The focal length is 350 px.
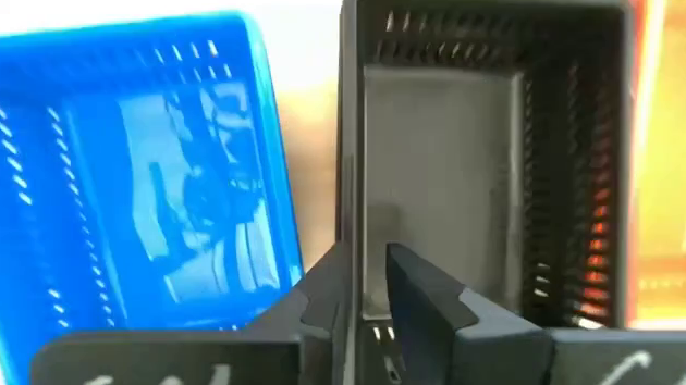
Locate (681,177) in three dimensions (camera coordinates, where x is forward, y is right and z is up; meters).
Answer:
(0.222, 0.212, 0.009)

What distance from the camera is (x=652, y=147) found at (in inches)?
8.51

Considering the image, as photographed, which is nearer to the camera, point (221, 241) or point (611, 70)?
point (611, 70)

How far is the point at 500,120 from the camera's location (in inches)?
8.01

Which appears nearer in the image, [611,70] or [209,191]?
[611,70]

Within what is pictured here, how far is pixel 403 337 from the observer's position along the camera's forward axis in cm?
8.6

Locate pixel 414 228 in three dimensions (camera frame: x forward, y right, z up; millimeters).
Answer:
(204, 41, -21)

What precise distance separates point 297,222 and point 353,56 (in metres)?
0.102

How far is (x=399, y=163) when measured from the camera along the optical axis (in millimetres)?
200

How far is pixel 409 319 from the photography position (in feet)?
0.266

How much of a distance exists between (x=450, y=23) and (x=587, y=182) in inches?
3.71

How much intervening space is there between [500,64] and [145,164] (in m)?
0.199

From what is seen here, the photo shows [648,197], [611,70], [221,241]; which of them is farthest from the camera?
[648,197]

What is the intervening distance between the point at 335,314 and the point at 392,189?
143 millimetres

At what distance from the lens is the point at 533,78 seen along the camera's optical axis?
19.2 centimetres

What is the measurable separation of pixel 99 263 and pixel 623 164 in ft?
0.832

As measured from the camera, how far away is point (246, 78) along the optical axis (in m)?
0.183

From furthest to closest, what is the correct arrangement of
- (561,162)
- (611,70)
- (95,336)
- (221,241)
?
(221,241) > (561,162) > (611,70) > (95,336)

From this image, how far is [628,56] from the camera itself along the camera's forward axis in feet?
0.458

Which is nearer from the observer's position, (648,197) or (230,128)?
(230,128)

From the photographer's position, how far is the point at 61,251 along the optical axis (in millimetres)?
169

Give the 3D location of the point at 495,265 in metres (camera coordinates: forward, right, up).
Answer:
(0.209, 0.090, -0.044)

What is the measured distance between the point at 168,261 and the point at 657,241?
297mm
